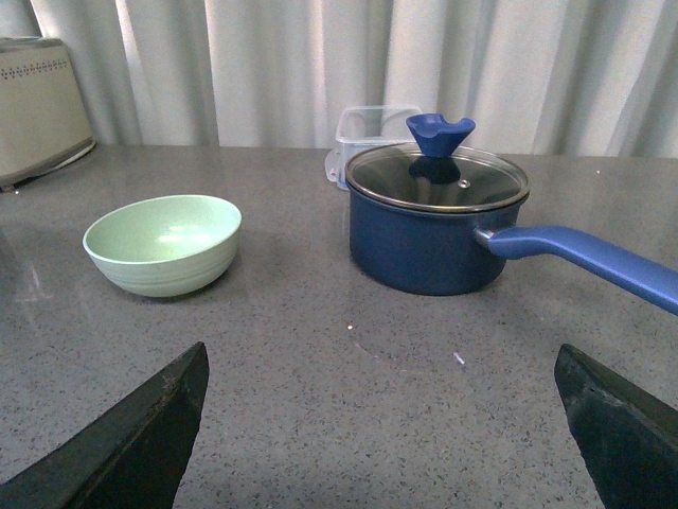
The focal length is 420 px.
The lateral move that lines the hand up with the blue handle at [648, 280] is 7 inches to the right.
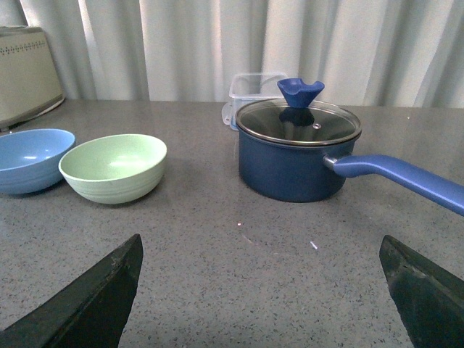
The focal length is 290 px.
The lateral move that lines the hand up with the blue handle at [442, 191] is 7 inches to the right.
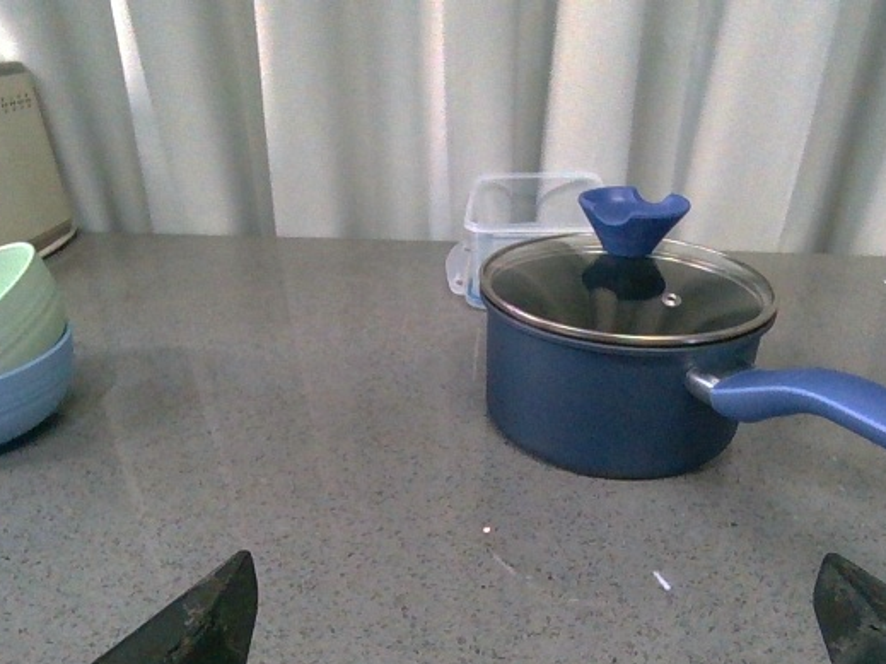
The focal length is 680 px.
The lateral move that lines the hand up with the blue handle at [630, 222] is 3 inches to the right.
